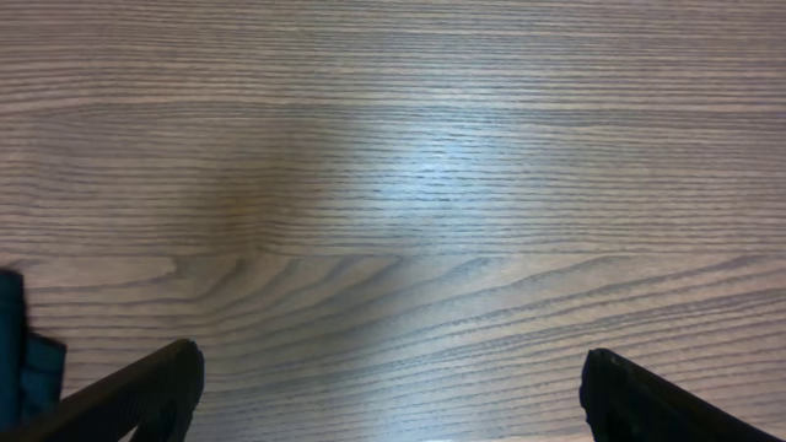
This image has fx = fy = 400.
After a 0.05 m push forward along its pointing axis, is the end effector still shy of the black garment at 31,354?

Yep

Determine the left-right offset of the black garment at 31,354 from the fingertips.

Left 0.202 m

